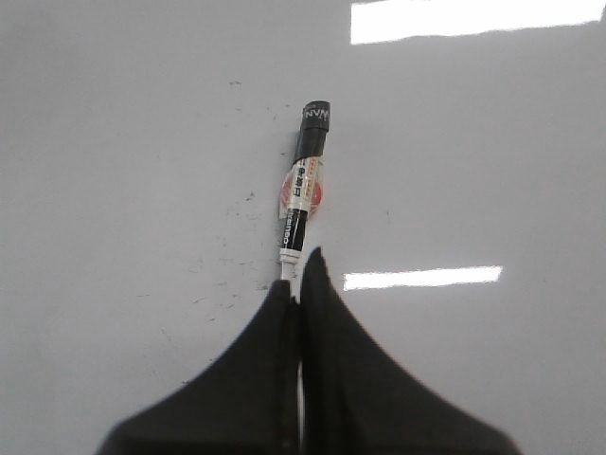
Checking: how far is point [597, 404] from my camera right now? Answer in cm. Maybe 31.0cm.
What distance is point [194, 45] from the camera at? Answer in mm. Roughly 373mm from the viewpoint.
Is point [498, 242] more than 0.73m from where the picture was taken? no
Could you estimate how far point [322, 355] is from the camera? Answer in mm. Maybe 90mm.
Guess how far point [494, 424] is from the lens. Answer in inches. It's roughly 12.2in from the lens.
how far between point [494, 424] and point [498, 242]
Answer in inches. They're about 4.8in apart.
